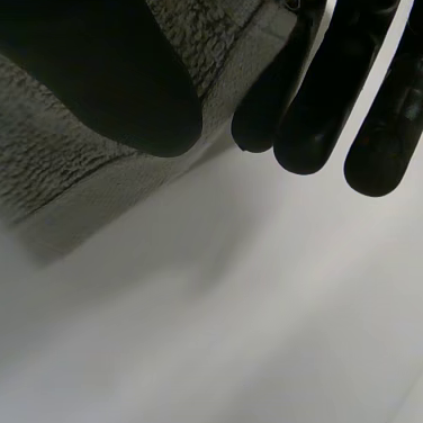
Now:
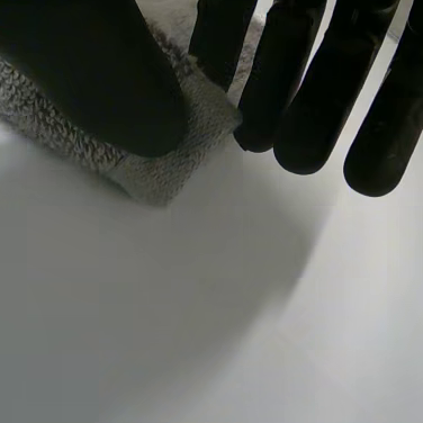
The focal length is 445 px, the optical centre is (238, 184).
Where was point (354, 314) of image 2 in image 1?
[329, 264]
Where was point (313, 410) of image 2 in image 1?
[279, 303]
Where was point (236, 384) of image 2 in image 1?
[243, 277]
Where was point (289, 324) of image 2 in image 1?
[284, 257]
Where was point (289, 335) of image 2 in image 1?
[282, 263]
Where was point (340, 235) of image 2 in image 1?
[344, 212]
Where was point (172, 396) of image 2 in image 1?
[210, 272]
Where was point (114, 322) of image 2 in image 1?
[192, 229]
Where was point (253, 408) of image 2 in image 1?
[247, 291]
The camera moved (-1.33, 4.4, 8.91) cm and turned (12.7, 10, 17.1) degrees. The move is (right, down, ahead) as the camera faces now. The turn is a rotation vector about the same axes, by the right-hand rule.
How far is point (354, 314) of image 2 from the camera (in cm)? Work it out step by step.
Match in image 1: (329, 264)
Lens distortion: small
With the camera's turn undone = (329, 264) rotated by (-12.7, -10, -17.1) degrees = (289, 346)
Shift in x = 289 - 354 = -65 px
Pixels from centre = 289 - 238 = 51 px
Depth = (focal length * move right - pixels from centre * move ahead) / shift = (445 * (-1.33) - 51 * 8.91) / (-65) = (-591.85 - 454.41) / (-65) = -1046.26 / (-65) = 16.1 cm
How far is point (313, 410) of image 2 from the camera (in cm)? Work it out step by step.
Match in image 1: (279, 303)
Lens distortion: small
With the camera's turn undone = (279, 303) rotated by (-12.7, -10, -17.1) degrees = (253, 407)
Shift in x = 253 - 313 = -60 px
Pixels from centre = 253 - 238 = 15 px
Depth = (focal length * move right - pixels from centre * move ahead) / shift = (445 * (-1.33) - 15 * 8.91) / (-60) = (-591.85 - 133.65) / (-60) = -725.5 / (-60) = 12.1 cm
